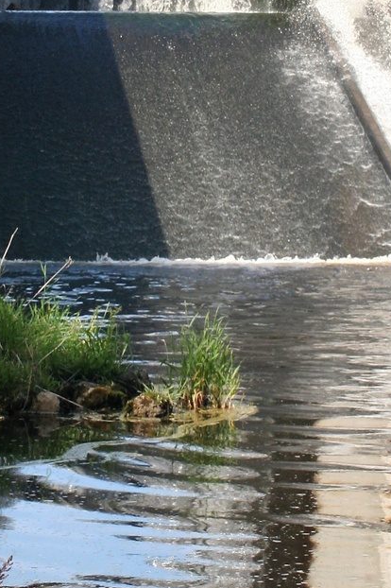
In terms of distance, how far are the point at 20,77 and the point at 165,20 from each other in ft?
10.2

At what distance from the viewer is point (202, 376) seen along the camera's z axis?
793 centimetres

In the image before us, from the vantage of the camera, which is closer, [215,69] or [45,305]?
[45,305]

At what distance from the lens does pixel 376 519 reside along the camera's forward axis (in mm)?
5584

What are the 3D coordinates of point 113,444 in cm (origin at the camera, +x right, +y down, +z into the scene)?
(-37, 68, 711)

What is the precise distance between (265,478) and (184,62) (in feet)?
48.3

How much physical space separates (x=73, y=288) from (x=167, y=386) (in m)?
5.33

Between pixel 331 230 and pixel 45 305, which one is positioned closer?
pixel 45 305

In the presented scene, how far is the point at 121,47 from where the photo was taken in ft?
67.8

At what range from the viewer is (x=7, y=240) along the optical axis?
54.6 ft

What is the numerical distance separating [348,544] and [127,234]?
37.7ft

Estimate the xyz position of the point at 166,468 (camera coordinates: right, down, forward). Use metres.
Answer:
(-0.12, 0.72, 6.55)

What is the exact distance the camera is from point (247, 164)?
18.2m

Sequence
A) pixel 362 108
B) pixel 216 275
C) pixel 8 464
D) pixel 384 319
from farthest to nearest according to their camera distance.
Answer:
1. pixel 362 108
2. pixel 216 275
3. pixel 384 319
4. pixel 8 464

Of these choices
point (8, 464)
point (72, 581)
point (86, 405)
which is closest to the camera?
point (72, 581)

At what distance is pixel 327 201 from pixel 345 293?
14.2 feet

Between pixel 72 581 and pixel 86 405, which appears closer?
pixel 72 581

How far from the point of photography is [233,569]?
4.91 m

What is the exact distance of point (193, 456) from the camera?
22.2ft

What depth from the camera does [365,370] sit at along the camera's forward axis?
30.3 feet

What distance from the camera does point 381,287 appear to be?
1400cm

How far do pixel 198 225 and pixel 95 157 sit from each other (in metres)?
1.89

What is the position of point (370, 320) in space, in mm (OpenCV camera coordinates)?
(1301, 195, 11634)
